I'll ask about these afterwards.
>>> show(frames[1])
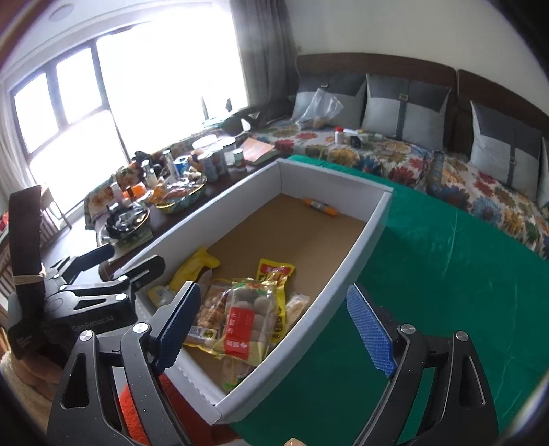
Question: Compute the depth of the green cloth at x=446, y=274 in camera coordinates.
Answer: 30.7 cm

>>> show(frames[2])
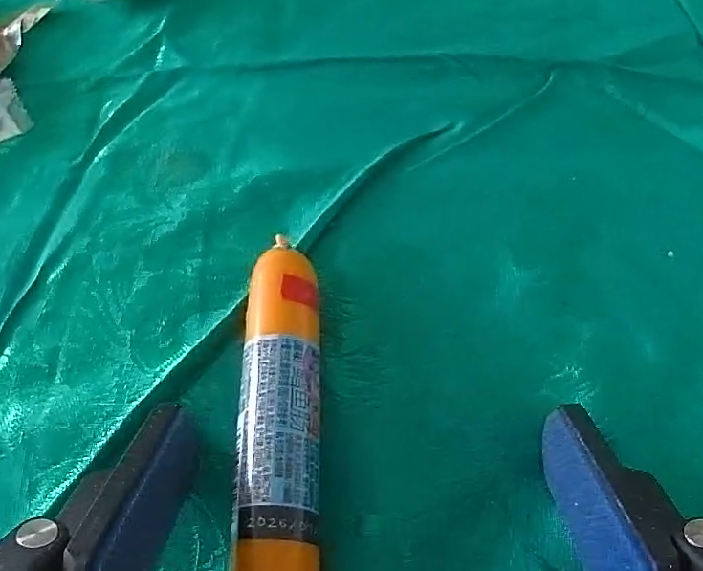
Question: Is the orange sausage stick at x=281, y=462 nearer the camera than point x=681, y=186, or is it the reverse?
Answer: the orange sausage stick at x=281, y=462

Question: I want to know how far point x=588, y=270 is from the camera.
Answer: 14.6 cm

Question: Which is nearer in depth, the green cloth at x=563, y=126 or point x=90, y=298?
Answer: point x=90, y=298

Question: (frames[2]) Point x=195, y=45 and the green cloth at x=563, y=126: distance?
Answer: 14.4 cm

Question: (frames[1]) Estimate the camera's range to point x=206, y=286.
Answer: 36.6 cm

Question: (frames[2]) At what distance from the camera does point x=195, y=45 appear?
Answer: 21.6 cm

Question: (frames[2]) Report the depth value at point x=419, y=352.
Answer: 13.4 cm

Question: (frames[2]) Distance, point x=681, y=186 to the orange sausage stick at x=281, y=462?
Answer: 14.5 cm

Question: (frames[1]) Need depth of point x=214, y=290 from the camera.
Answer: 34.6 cm

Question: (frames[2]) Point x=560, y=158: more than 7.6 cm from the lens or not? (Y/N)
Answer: Y

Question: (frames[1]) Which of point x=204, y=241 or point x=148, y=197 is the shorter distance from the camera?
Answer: point x=204, y=241

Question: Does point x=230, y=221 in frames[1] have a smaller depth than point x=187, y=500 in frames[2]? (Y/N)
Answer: N

